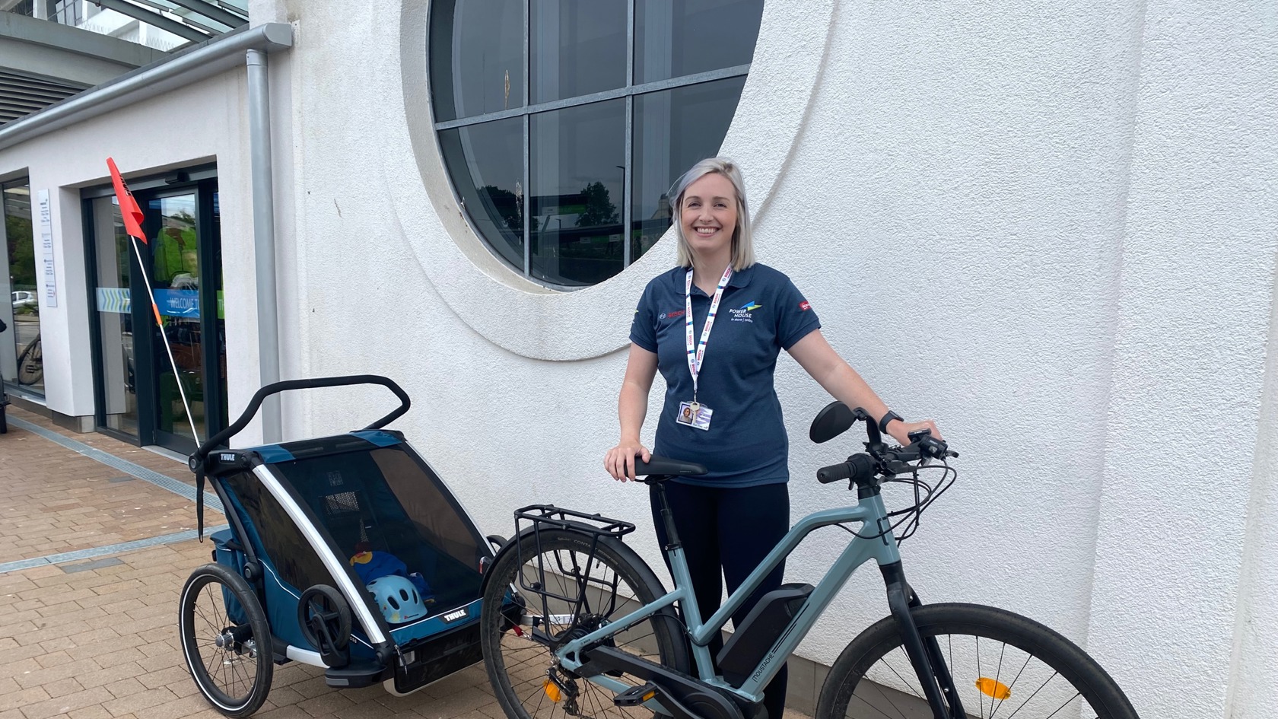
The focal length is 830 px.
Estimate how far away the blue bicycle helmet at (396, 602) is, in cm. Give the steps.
Edge pixels: (384, 576), (410, 621)
Physical size ≈ 18.5 cm
Size in pixels = √((410 − 384)² + (621 − 576)²) = 52 px
Depth = focal length × physical size ÷ size in pixels = 830 × 18.5 ÷ 52 = 295.3 cm
